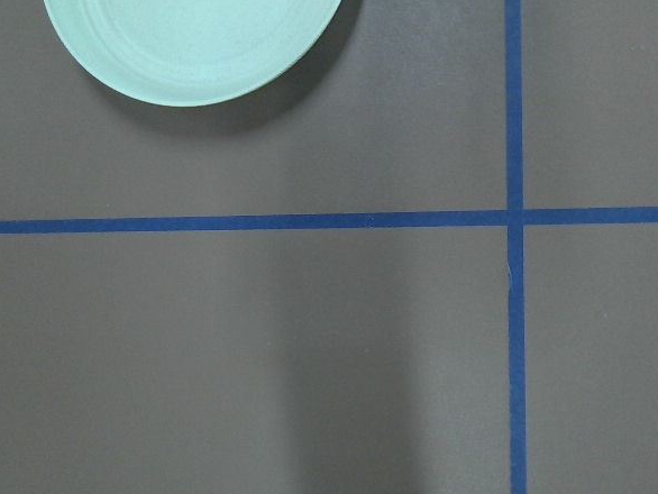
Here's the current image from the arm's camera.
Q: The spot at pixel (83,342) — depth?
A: Maybe 39.6 centimeters.
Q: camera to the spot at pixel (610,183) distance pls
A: It's roughly 32.8 centimeters from the lens.
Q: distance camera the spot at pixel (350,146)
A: 35.8 centimeters from the camera.
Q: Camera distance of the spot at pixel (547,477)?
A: Depth: 33.8 centimeters.
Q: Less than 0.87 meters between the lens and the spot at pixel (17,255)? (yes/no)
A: Yes
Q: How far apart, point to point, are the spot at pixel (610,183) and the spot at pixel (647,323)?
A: Somewhere around 9.3 centimeters.
